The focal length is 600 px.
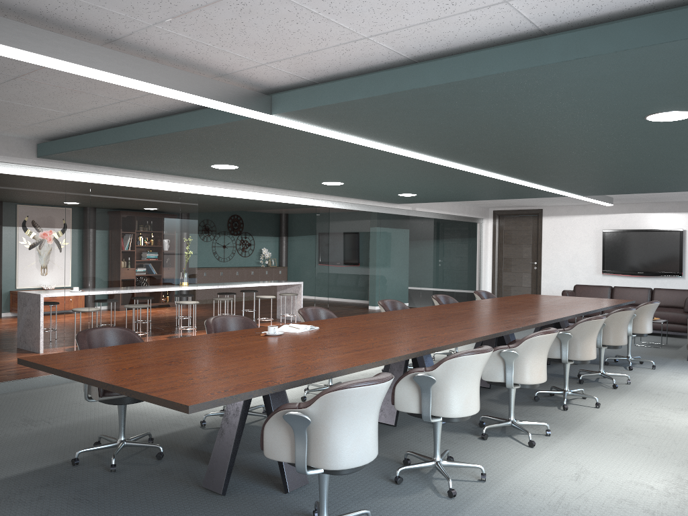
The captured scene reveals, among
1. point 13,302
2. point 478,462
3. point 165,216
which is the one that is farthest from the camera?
point 165,216

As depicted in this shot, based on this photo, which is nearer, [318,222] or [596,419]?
[596,419]

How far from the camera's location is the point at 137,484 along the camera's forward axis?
3.19 m

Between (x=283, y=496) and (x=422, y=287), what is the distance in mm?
7703

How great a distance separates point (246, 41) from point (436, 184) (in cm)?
436

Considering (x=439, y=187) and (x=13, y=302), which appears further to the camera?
(x=439, y=187)

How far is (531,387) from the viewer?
3.99m

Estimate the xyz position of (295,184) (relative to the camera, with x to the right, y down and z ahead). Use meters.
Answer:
(-0.57, -0.86, 6.98)

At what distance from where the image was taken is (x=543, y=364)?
3985 mm

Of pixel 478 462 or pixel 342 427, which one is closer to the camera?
pixel 342 427

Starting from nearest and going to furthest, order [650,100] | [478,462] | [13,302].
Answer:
1. [650,100]
2. [478,462]
3. [13,302]

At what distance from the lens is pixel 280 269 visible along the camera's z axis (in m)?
15.5

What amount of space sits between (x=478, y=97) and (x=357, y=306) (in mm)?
6336

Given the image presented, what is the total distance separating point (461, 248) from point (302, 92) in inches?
348

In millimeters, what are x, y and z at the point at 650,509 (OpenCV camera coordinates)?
(1529, 1254, 2970)

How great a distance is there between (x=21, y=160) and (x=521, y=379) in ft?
14.5

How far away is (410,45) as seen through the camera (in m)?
2.67

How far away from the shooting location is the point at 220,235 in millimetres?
14412

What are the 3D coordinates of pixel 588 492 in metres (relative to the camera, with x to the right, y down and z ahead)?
(1.30, 1.25, 3.17)

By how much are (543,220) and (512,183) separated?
5.54m

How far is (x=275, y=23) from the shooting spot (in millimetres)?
2442

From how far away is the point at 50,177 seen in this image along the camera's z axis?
5372 mm

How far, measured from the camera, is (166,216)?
636cm
